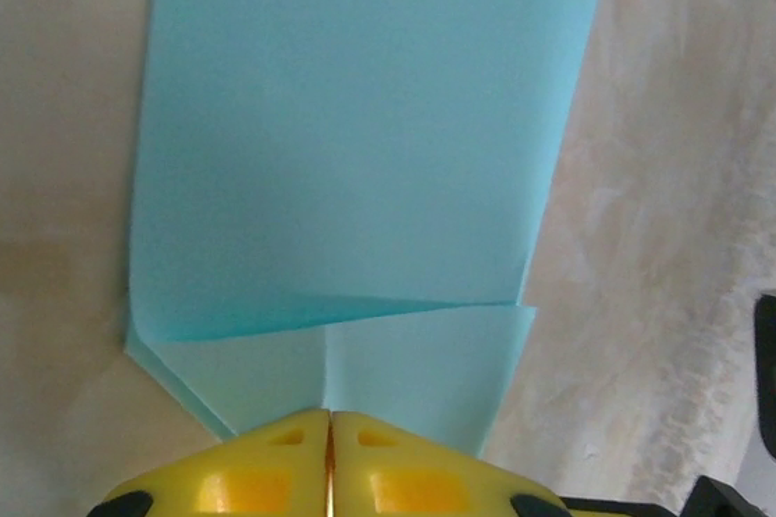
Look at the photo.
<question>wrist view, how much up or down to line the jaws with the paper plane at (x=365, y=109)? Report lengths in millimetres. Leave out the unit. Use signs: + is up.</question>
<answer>52</answer>
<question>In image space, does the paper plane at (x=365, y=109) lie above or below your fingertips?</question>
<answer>Above</answer>
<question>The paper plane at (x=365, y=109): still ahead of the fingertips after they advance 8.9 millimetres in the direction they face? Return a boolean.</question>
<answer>True</answer>
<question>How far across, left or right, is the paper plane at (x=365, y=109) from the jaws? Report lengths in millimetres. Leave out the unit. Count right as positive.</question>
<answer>5</answer>
